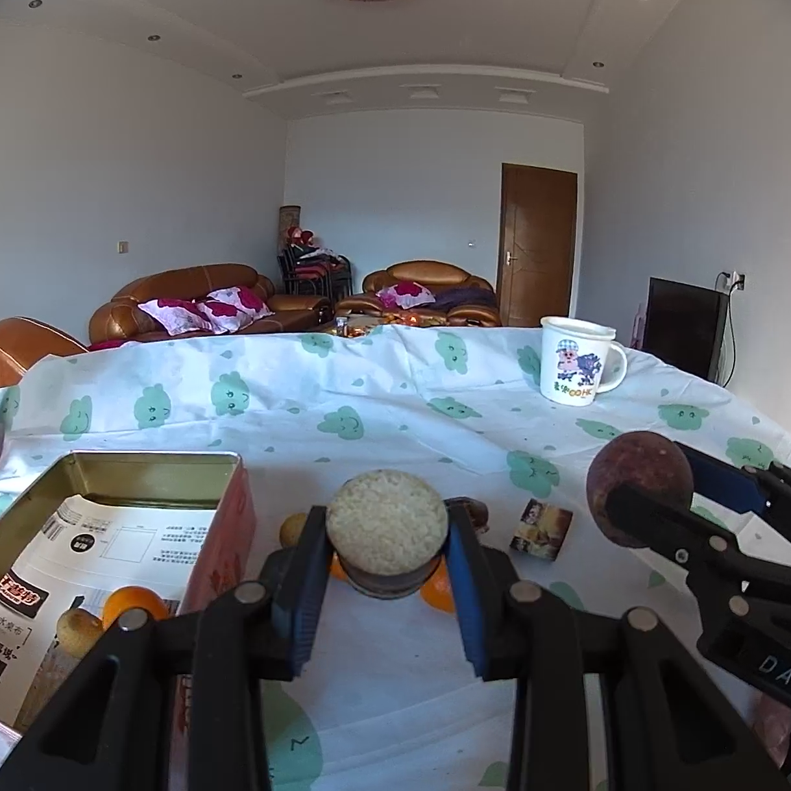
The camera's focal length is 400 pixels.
**Question:** How do I get the small printed packet seen at (541, 529) to the location of the tin box seen at (74, 557)? Answer in camera directions: left/right, up/down, forward/back. (in inches)
**Answer:** 11 left, 1 down, 1 back

**Question:** is the half fruit seen at (387, 531) left or right of the tin box seen at (74, 557) in this picture?
**Answer:** right

**Question:** Can you confirm whether the half fruit seen at (387, 531) is narrower than 3 in? Yes or no?
**Answer:** Yes.

**Question:** is the small printed packet farther from the camera than the half fruit seen at (387, 531) or closer? one word please
**Answer:** farther

